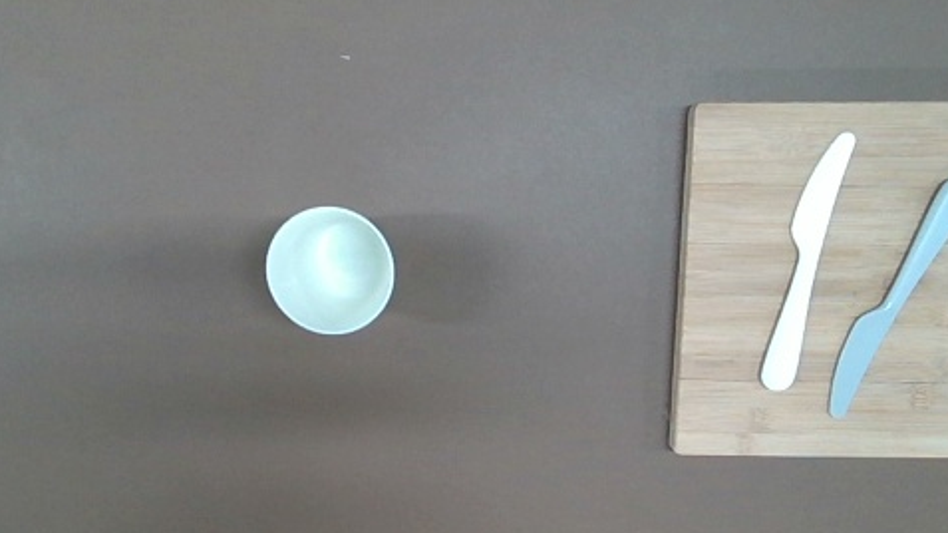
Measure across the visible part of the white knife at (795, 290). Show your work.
Actual size ~ 16.9 cm
Endpoints: (771, 388), (835, 137)
Apparent size = sqrt((835 - 771)**2 + (388 - 137)**2) = 259 px
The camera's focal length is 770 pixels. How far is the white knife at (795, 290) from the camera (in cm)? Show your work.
Distance = focal length * actual size / apparent size = 770 * 16.9 / 259 = 50.2 cm
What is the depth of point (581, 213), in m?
0.524
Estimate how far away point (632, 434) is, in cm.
55.1
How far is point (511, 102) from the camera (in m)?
0.512
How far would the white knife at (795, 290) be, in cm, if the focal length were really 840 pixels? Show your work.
Distance = focal length * actual size / apparent size = 840 * 16.9 / 259 = 54.8 cm
